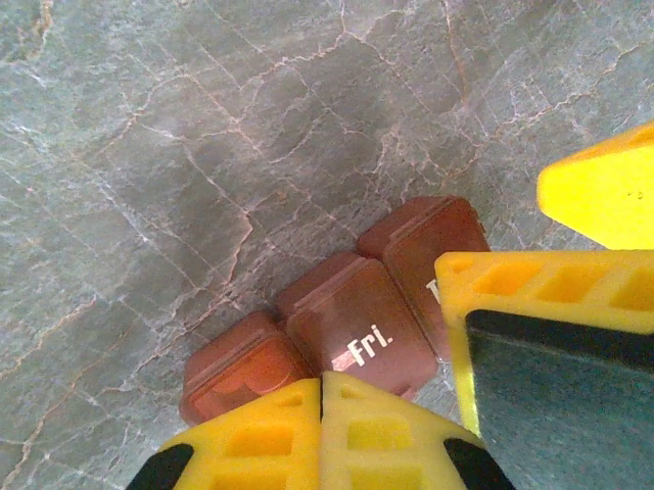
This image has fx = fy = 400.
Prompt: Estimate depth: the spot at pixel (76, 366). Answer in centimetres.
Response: Roughly 9.8 centimetres from the viewpoint.

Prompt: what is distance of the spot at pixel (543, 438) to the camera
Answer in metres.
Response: About 0.061 metres from the camera.

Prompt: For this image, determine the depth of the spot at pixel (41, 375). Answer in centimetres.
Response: 9.6 centimetres, roughly.

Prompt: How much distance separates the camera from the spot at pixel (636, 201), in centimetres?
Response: Approximately 10.2 centimetres.

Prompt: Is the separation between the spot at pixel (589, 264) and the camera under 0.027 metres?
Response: no

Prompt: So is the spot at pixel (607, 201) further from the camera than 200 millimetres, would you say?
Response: no

